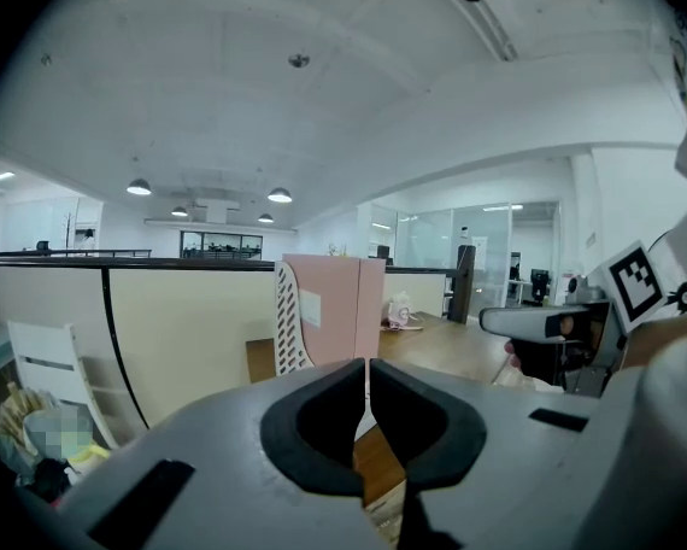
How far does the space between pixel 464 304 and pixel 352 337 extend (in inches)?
71.50

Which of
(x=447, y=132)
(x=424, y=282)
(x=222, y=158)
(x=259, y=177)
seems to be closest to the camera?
(x=424, y=282)

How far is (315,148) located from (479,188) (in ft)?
11.13

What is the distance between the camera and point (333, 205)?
3.88 meters

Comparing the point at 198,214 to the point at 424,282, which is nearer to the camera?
the point at 424,282

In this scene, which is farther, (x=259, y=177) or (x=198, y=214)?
(x=198, y=214)

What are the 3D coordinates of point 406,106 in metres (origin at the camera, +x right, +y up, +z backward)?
(0.917, 2.633, -2.099)

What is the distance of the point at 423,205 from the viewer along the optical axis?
3.81 metres

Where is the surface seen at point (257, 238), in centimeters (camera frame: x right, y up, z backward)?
(-277.4, 116.4, -556.3)

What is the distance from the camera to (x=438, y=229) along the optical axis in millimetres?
3655

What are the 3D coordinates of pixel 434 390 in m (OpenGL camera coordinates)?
(0.038, -0.050, -0.064)

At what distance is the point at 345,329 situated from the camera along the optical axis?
25.1 cm

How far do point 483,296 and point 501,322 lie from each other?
3.74 metres

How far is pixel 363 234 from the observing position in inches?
144.71

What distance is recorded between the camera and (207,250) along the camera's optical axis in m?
5.05

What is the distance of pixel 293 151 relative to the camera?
11.002 feet

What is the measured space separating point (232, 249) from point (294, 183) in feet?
9.28

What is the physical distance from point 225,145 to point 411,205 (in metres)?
4.37

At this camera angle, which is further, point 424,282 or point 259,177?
point 259,177

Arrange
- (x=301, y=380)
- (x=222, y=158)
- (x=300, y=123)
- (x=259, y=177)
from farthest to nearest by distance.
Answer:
1. (x=259, y=177)
2. (x=222, y=158)
3. (x=300, y=123)
4. (x=301, y=380)

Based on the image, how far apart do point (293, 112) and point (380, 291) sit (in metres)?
3.58

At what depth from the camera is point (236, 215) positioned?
526.0 cm

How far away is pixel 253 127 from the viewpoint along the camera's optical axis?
262.4cm
